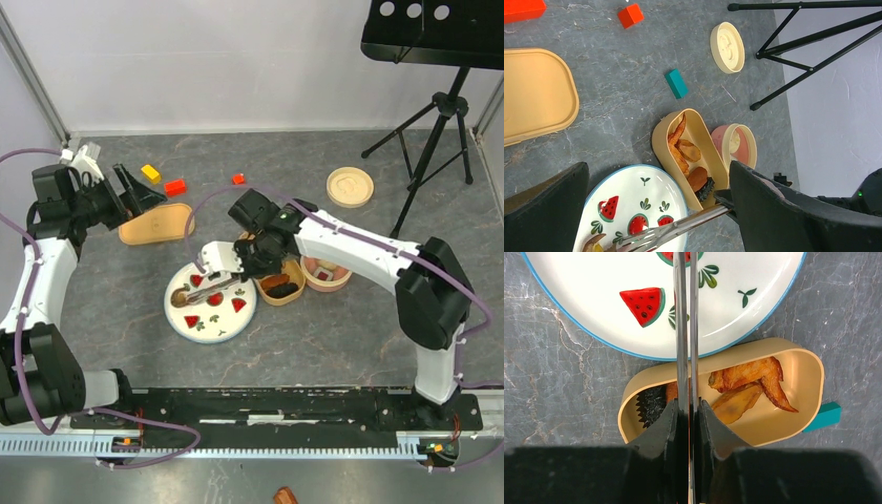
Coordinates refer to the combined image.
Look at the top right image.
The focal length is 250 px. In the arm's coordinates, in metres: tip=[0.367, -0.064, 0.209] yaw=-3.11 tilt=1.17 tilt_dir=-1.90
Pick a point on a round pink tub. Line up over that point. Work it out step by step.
Round pink tub: at (735, 146)
Going straight down, the gripper lands at: (553, 170)
Offset right in the image ≈ 0.360 m
Offset up in the image ≈ 0.053 m
Image right, in the arm's axes = (cos(yaw), sin(yaw)) = (cos(-3.11), sin(-3.11)) = (-1.000, -0.032)
Image up, in the arm's axes = (-sin(yaw), cos(yaw)) = (0.032, -1.000)
Move = offset right × image right + offset up × image up = 0.360 × (-1.000, -0.032) + 0.053 × (0.032, -1.000) = (-0.358, -0.065) m
New position = tip + move = (0.367, -0.064) + (-0.358, -0.065) = (0.009, -0.129) m
Length of the move = √((-0.358)² + (-0.065)²) = 0.364 m
Lined up already (within 0.02 m)? 0.364 ≥ 0.02, so no
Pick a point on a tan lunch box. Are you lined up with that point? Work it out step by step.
Tan lunch box: at (715, 155)
Going straight down, the gripper lands at: (553, 170)
Offset right in the image ≈ 0.285 m
Offset up in the image ≈ 0.030 m
Image right, in the arm's axes = (cos(yaw), sin(yaw)) = (cos(-3.11), sin(-3.11)) = (-1.000, -0.032)
Image up, in the arm's axes = (-sin(yaw), cos(yaw)) = (0.032, -1.000)
Move = offset right × image right + offset up × image up = 0.285 × (-1.000, -0.032) + 0.030 × (0.032, -1.000) = (-0.284, -0.039) m
New position = tip + move = (0.367, -0.064) + (-0.284, -0.039) = (0.083, -0.103) m
Length of the move = √((-0.284)² + (-0.039)²) = 0.287 m
Lined up (within 0.02 m)? 0.287 ≥ 0.02, so no
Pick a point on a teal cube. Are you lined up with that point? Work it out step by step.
Teal cube: at (676, 84)
Going straight down, the gripper lands at: (553, 170)
Offset right in the image ≈ 0.201 m
Offset up in the image ≈ 0.156 m
Image right, in the arm's axes = (cos(yaw), sin(yaw)) = (cos(-3.11), sin(-3.11)) = (-1.000, -0.032)
Image up, in the arm's axes = (-sin(yaw), cos(yaw)) = (0.032, -1.000)
Move = offset right × image right + offset up × image up = 0.201 × (-1.000, -0.032) + 0.156 × (0.032, -1.000) = (-0.196, -0.162) m
New position = tip + move = (0.367, -0.064) + (-0.196, -0.162) = (0.171, -0.226) m
Length of the move = √((-0.196)² + (-0.162)²) = 0.254 m
Lined up (within 0.02 m)? 0.254 ≥ 0.02, so no
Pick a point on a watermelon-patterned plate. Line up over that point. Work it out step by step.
Watermelon-patterned plate: at (658, 194)
Going straight down, the gripper lands at: (553, 170)
Offset right in the image ≈ 0.166 m
Offset up in the image ≈ -0.037 m
Image right, in the arm's axes = (cos(yaw), sin(yaw)) = (cos(-3.11), sin(-3.11)) = (-1.000, -0.032)
Image up, in the arm's axes = (-sin(yaw), cos(yaw)) = (0.032, -1.000)
Move = offset right × image right + offset up × image up = 0.166 × (-1.000, -0.032) + (-0.037) × (0.032, -1.000) = (-0.167, 0.032) m
New position = tip + move = (0.367, -0.064) + (-0.167, 0.032) = (0.200, -0.032) m
Length of the move = √((-0.167)² + 0.032²) = 0.170 m
Lined up already (within 0.02 m)? 0.170 ≥ 0.02, so no
